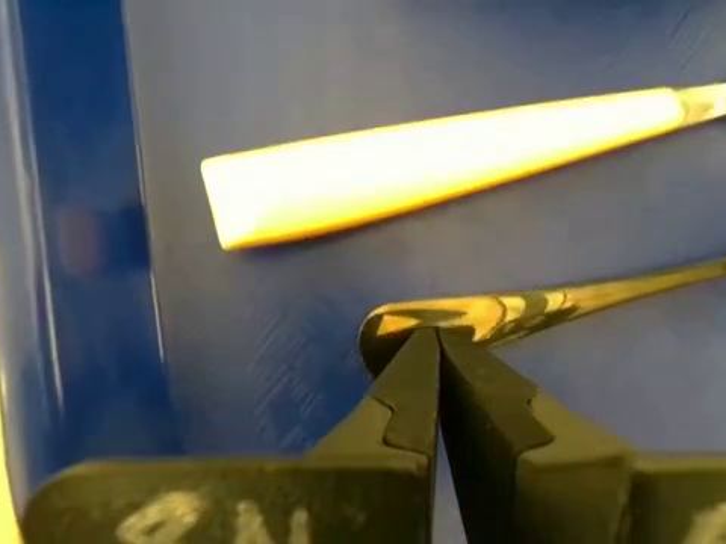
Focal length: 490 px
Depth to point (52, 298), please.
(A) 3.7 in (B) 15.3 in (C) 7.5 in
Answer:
A
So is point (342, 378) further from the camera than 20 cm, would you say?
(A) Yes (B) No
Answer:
B
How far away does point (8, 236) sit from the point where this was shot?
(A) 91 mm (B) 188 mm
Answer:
A
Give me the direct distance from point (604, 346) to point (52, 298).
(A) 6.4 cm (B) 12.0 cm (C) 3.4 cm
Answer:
B
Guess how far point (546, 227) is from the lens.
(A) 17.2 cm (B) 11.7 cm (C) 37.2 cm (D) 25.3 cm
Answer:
B
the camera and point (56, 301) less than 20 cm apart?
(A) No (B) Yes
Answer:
B
